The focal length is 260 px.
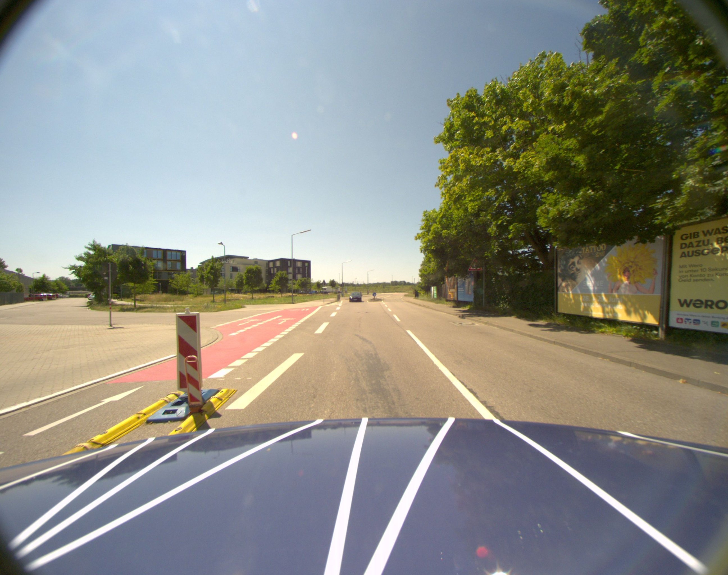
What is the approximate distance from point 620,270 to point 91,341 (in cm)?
1830

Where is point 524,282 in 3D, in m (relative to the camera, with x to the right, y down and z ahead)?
(8.14, -0.39, 13.10)

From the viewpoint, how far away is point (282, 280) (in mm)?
62242

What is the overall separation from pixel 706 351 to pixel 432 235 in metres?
11.3

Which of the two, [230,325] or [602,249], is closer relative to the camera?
[602,249]

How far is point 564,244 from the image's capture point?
23.6 feet

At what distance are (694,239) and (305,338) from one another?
35.9 ft

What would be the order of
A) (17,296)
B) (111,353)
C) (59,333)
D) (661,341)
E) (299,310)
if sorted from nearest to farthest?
1. (661,341)
2. (111,353)
3. (59,333)
4. (299,310)
5. (17,296)

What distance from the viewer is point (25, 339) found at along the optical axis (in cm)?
1018

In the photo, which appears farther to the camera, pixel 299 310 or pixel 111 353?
pixel 299 310

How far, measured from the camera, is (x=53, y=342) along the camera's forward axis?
938 centimetres

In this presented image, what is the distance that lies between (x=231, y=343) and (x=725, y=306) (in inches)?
513

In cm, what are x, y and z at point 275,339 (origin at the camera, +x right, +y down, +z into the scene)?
(-326, 178, 924)

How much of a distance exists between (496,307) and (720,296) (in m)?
9.67

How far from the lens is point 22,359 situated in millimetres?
7019

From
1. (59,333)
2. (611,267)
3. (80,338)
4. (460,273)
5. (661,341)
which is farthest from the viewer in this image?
(460,273)

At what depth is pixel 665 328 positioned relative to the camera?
21.8 ft

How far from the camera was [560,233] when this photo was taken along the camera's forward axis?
22.0 ft

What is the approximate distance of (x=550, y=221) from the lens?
7.39 m

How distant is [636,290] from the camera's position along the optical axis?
7.45m

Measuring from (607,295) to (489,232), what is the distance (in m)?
5.53

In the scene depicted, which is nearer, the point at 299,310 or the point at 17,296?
the point at 299,310

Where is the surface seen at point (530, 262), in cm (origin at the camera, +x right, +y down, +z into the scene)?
(855, -146, 1325)
